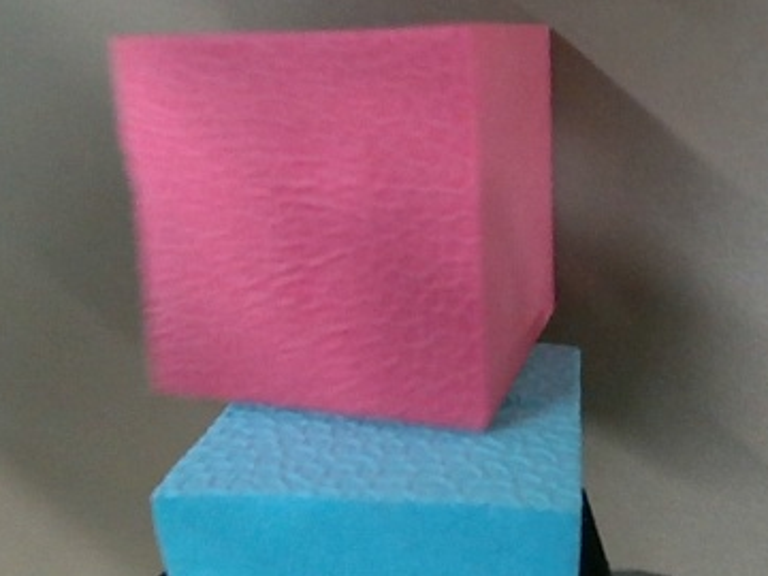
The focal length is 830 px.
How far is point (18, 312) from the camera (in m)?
0.225
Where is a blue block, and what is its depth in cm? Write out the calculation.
Pixel: (376, 574)
Edge pixels: (158, 539), (579, 539)
Apparent size = 579 - 158 = 421 px
True size: about 5.8 cm
Distance from the camera = focal length * true size / apparent size = 830 * 5.8 / 421 = 11.4 cm
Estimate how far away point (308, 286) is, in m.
0.129
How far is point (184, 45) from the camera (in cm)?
12.5
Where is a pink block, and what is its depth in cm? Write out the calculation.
Pixel: (342, 188)
Edge pixels: (330, 32), (337, 412)
Apparent size = sqrt((337 - 330)^2 + (412 - 32)^2) = 380 px
True size: about 5.9 cm
Distance from the camera = focal length * true size / apparent size = 830 * 5.9 / 380 = 12.9 cm
